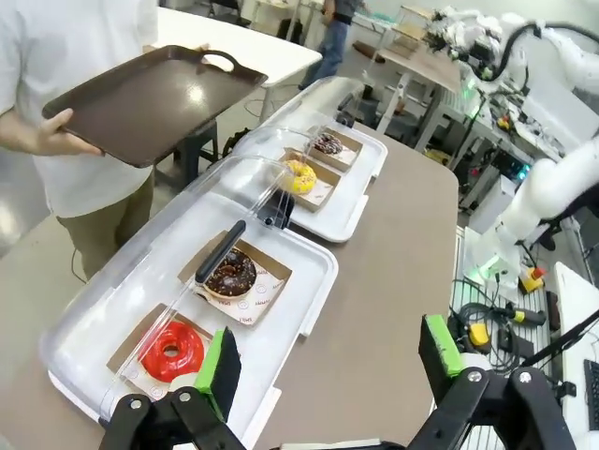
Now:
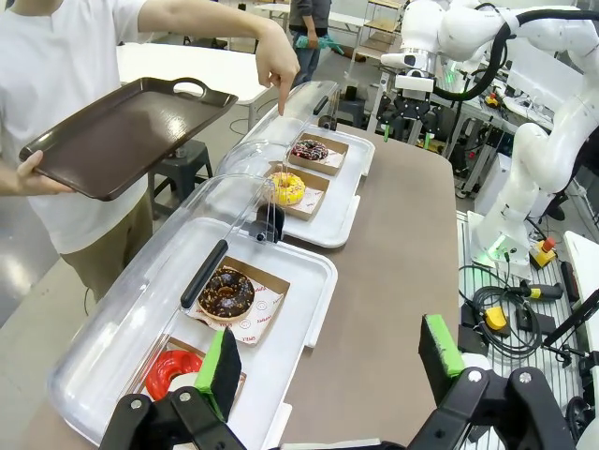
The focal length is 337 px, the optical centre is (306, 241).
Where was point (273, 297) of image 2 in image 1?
[273, 282]
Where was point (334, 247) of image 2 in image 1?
[337, 242]
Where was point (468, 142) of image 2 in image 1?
[473, 159]
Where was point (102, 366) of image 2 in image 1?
[96, 328]
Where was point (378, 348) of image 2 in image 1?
[368, 346]
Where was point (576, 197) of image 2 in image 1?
[569, 230]
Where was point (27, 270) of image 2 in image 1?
[17, 221]
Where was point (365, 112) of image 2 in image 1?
[377, 113]
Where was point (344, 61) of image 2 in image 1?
[364, 59]
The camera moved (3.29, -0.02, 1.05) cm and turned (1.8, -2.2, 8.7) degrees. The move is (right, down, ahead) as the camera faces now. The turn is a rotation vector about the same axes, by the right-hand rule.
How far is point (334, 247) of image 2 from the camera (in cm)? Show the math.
In image 1: (337, 242)
Lens distortion: small
With the camera's turn undone = (337, 242) rotated by (-1.8, 2.2, -8.7) degrees = (351, 247)
Parallax in x = 351 − 334 = 17 px
Pixels from centre = 351 − 306 = 45 px
Depth = (focal length × move right − pixels from centre × move ahead) / parallax = (337 × 3.29 − 45 × 1.05) / 17 = (1108.73 − 47.25) / 17 = 1061.48 / 17 = 62.4 cm
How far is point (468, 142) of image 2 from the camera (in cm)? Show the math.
In image 1: (473, 159)
Lens distortion: too large to triangulate
Depth by eye ≈ 204.8 cm
